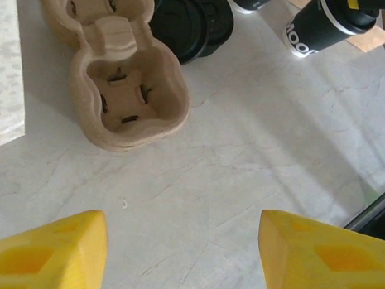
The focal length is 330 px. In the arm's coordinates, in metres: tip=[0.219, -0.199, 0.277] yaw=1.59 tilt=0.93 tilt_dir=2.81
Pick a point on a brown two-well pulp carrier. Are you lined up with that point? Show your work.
Brown two-well pulp carrier: pixel (114, 46)
Going straight down, the gripper lands at: (67, 238)
Gap right in the image ≈ 0.012 m
Gap up in the image ≈ 0.169 m
Image right, in the arm's axes = (cos(yaw), sin(yaw)) = (cos(1.59), sin(1.59)) = (-0.019, 1.000)
Image up, in the arm's axes = (-sin(yaw), cos(yaw)) = (-1.000, -0.019)
Move = gap right · image right + gap up · image up = 0.012 · (-0.019, 1.000) + 0.169 · (-1.000, -0.019) = (-0.169, 0.009) m
New position = tip + move = (0.219, -0.199) + (-0.169, 0.009) = (0.050, -0.190) m
Distance to move = √((-0.169)² + 0.009²) = 0.169 m
Lined up (within 0.02 m)? 0.169 ≥ 0.02, so no
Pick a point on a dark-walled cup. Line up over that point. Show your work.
Dark-walled cup: pixel (314, 30)
Going straight down, the gripper lands at: (67, 238)
Gap right in the image ≈ 0.294 m
Gap up in the image ≈ 0.274 m
Image right, in the arm's axes = (cos(yaw), sin(yaw)) = (cos(1.59), sin(1.59)) = (-0.019, 1.000)
Image up, in the arm's axes = (-sin(yaw), cos(yaw)) = (-1.000, -0.019)
Move = gap right · image right + gap up · image up = 0.294 · (-0.019, 1.000) + 0.274 · (-1.000, -0.019) = (-0.280, 0.289) m
New position = tip + move = (0.219, -0.199) + (-0.280, 0.289) = (-0.061, 0.090) m
Distance to move = √((-0.280)² + 0.289²) = 0.402 m
Lined up before moving (within 0.02 m)? 0.402 ≥ 0.02, so no
